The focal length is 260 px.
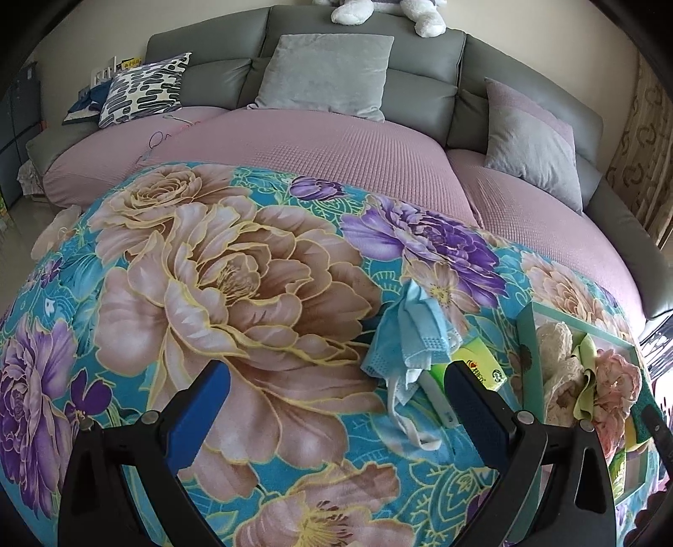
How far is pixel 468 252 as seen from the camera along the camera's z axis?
285 millimetres

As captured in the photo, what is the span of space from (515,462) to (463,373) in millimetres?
50

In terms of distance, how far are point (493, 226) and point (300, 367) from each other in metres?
0.43

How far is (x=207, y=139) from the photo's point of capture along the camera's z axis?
0.43 metres

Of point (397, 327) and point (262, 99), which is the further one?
point (262, 99)

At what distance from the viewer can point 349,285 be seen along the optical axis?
0.744 ft

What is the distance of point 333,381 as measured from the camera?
170 millimetres

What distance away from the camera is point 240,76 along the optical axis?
703 mm

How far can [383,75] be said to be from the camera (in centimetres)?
58.7

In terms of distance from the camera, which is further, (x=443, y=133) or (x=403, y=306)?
(x=443, y=133)

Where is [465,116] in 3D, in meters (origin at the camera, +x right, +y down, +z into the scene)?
(0.451, -0.600, 0.665)

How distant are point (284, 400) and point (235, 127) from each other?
1.919 feet

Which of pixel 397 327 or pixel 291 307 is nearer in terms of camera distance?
pixel 397 327

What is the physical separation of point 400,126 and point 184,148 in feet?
2.03

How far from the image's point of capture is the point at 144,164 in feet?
1.31

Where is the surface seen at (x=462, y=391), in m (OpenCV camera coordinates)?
(0.051, 0.041, 0.090)

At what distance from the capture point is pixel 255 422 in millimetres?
147

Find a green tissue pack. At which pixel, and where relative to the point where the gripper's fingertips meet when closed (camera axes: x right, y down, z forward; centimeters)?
(483, 366), offset (11.2, 2.3, 3.5)
